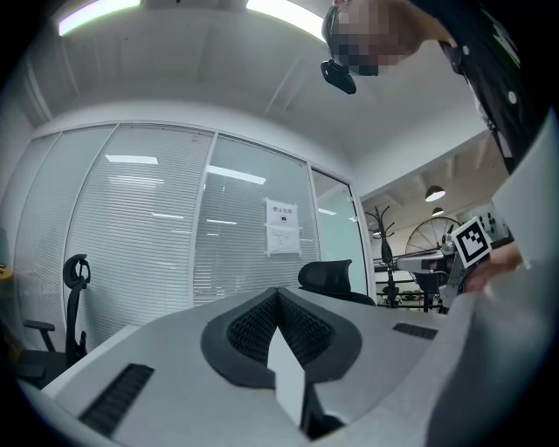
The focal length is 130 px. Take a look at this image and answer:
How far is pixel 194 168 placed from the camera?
0.898m

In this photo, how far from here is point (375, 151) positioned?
67.91 inches

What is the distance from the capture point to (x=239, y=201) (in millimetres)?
999

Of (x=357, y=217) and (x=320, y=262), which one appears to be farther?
(x=357, y=217)

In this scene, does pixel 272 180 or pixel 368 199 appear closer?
pixel 272 180

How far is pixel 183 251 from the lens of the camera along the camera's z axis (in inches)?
28.44

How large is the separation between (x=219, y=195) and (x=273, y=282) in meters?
0.762

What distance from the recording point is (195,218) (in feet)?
2.654

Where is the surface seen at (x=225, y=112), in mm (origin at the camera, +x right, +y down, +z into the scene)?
(-571, -1269, 1205)

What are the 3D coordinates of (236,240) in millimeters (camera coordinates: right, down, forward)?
(-275, 131, 900)

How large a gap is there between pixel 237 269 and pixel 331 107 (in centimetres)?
271.1

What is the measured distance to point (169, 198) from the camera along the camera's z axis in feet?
2.482

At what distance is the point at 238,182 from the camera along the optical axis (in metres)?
1.042

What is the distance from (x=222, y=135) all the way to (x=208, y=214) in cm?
82.2

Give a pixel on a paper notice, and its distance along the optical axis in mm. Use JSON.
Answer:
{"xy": [282, 229], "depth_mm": 1092}

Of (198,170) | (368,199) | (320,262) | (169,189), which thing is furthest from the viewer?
(368,199)

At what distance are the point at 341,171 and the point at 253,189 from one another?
157.1 centimetres

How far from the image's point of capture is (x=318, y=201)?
1459mm
